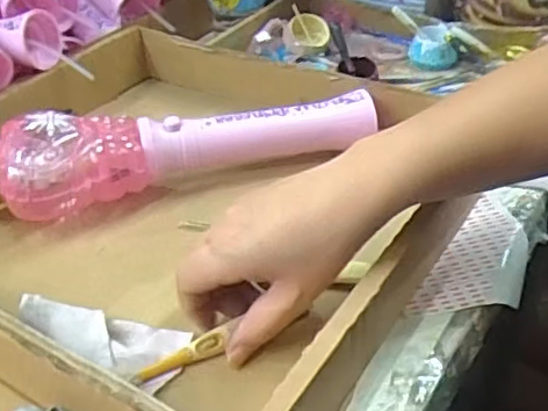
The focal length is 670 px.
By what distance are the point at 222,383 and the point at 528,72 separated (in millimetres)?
249

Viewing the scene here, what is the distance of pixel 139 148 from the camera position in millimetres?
480

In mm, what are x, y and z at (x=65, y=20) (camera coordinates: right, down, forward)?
(-206, -183, 659)

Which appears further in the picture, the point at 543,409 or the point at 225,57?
the point at 543,409

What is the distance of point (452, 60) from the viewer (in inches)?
26.05

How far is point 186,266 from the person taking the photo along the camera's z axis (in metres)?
0.369

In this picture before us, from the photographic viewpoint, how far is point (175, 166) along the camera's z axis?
0.514 meters

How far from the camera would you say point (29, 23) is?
0.576 meters

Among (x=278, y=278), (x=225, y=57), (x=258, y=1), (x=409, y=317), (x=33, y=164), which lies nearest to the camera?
(x=278, y=278)

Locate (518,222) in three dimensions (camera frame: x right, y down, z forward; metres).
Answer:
(0.176, 0.012, 0.485)

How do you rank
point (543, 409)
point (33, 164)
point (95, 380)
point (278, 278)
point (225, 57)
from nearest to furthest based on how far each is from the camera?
point (95, 380) → point (278, 278) → point (33, 164) → point (225, 57) → point (543, 409)

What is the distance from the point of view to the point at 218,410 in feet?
1.193

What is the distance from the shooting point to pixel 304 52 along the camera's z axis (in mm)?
668

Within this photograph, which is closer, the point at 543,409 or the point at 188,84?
the point at 188,84

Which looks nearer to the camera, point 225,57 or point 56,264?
point 56,264

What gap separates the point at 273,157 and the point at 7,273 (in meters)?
0.214

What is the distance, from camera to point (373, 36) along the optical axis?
73.2 centimetres

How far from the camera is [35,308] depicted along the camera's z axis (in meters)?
0.387

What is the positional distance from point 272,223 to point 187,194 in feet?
0.575

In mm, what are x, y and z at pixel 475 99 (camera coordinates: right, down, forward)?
(114, -60, 382)

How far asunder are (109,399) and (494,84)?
270 millimetres

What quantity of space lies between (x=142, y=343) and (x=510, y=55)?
1.527 feet

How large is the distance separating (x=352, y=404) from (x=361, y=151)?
0.449 feet
